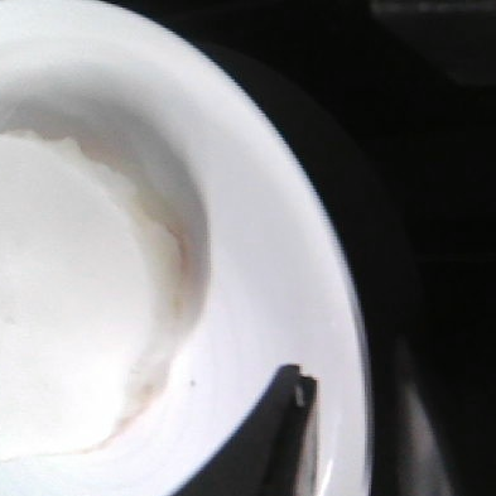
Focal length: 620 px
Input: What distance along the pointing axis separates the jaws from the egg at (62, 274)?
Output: Approx. 0.052 metres.
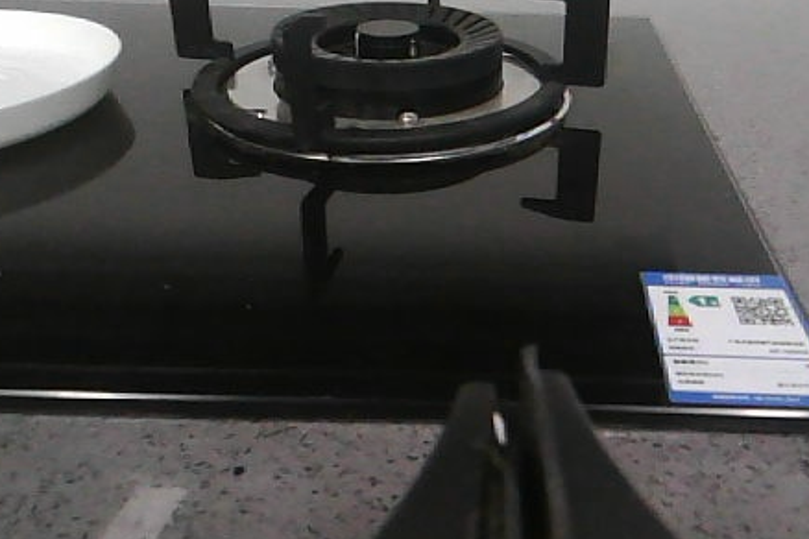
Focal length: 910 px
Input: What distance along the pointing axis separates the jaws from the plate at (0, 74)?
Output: Approx. 0.345 metres.
